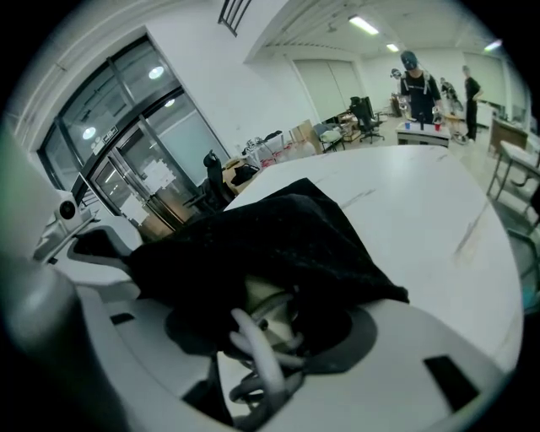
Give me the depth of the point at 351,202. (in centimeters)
About 21.3 centimeters.

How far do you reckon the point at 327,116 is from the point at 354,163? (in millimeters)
~3903 millimeters

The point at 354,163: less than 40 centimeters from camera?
Yep

